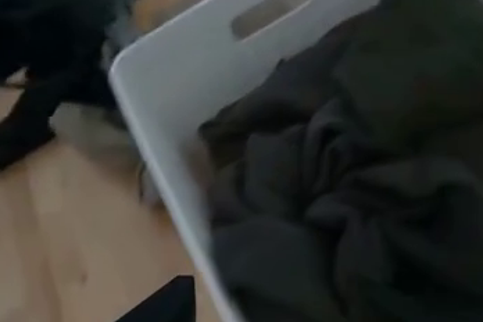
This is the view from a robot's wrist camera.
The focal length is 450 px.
Prompt: The bin seen at (x=189, y=67) is the target. Which way does the cloth seen at (x=411, y=196) have to move in the image to reach it, right or left?
Response: left

Prompt: With the camera as the reference point, is the bin seen at (x=189, y=67) closer or farther than the cloth seen at (x=411, y=196)?
Response: farther

Prompt: Regarding the picture, is the bin seen at (x=189, y=67) down or up from the cloth seen at (x=411, y=196)?
Response: up

